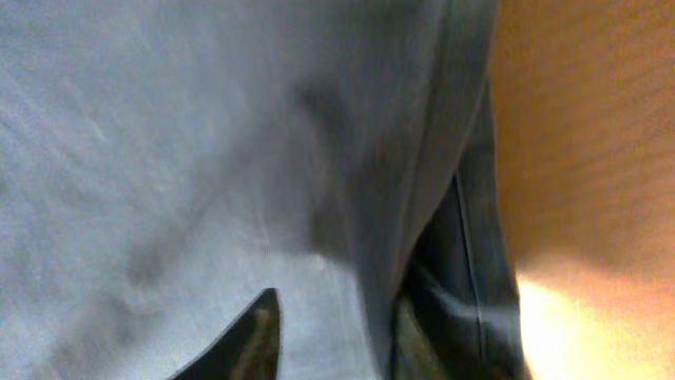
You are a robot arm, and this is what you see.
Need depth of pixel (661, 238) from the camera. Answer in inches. Roughly 3.7 inches from the viewpoint.
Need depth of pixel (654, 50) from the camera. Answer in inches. Roughly 3.4 inches from the viewpoint.
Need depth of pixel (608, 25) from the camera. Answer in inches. Roughly 3.5 inches from the viewpoint.
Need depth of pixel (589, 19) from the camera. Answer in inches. Roughly 3.6 inches from the viewpoint.
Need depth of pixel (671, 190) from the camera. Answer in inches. Roughly 3.6 inches from the viewpoint.
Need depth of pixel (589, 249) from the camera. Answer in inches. Roughly 3.9 inches from the viewpoint.
